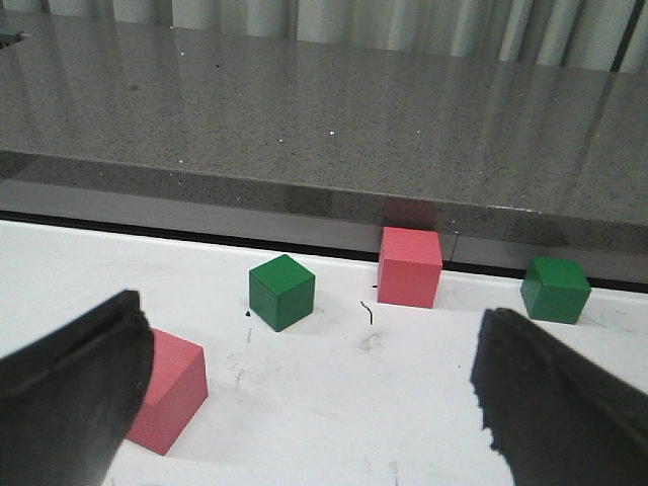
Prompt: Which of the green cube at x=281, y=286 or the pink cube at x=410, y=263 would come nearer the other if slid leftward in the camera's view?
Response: the pink cube

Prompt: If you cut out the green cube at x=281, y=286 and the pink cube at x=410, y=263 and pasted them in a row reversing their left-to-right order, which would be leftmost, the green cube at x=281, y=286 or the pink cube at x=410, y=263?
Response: the pink cube

